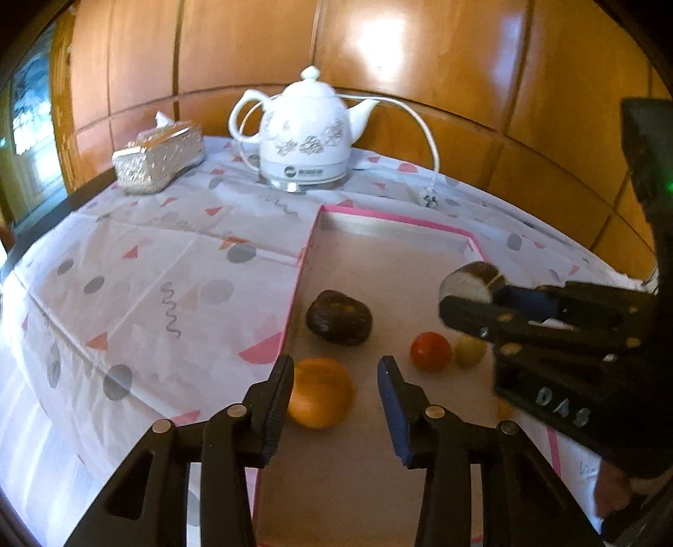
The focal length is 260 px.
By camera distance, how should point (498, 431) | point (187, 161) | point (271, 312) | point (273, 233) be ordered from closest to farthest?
point (498, 431)
point (271, 312)
point (273, 233)
point (187, 161)

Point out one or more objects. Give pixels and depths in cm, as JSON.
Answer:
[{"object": "white kettle", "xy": [309, 130], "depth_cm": 30.6}, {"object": "shiny tissue box", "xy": [157, 157], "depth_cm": 32.4}, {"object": "desk", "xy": [139, 269], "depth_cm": 22.2}]

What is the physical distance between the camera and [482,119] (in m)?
0.352

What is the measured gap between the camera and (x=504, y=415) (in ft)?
0.480

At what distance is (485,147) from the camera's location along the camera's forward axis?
390 millimetres

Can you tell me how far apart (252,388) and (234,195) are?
1.046ft

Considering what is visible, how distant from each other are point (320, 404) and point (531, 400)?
9.8cm

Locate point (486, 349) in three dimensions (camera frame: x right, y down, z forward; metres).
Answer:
(0.120, 0.044, 0.175)

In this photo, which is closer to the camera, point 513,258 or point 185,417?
point 185,417

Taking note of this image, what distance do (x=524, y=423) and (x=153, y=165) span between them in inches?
23.32

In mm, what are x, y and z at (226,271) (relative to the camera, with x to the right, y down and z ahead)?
(-103, -20, 231)

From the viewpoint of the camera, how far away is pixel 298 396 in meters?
0.125

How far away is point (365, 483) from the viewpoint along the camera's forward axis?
0.389 ft

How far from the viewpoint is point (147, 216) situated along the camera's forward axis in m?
0.298

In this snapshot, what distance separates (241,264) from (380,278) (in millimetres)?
135

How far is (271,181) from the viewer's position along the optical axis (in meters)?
0.374

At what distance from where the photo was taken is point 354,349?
184 mm

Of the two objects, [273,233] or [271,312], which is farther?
[273,233]
